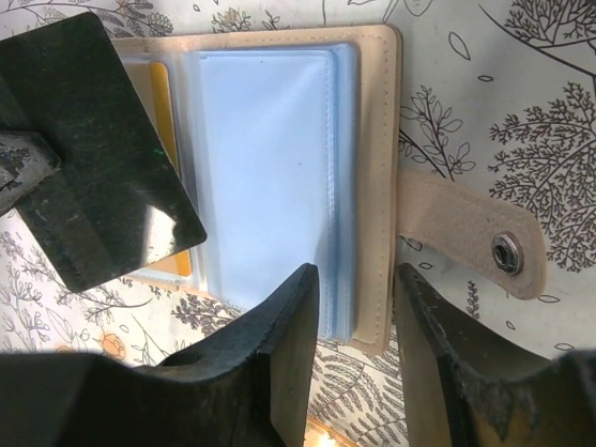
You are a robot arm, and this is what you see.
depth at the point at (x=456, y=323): 9 cm
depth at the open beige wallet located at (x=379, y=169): 14 cm
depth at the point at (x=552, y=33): 11 cm
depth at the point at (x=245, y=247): 17 cm
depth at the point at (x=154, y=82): 18 cm
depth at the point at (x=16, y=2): 22 cm
